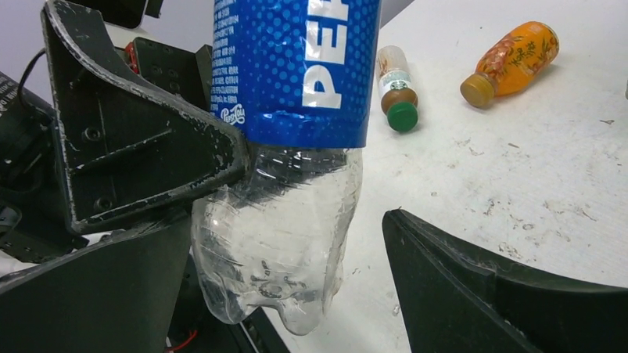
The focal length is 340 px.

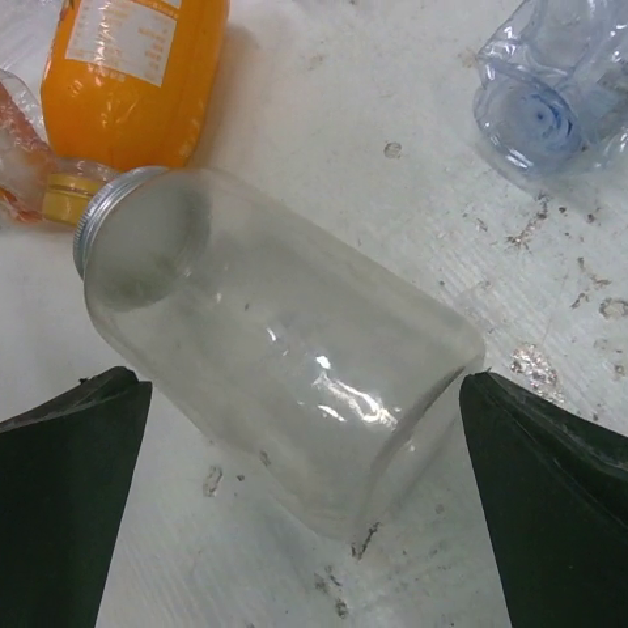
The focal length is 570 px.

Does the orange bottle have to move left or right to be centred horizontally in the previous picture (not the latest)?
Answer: Left.
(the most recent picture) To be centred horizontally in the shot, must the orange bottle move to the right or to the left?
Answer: Right.
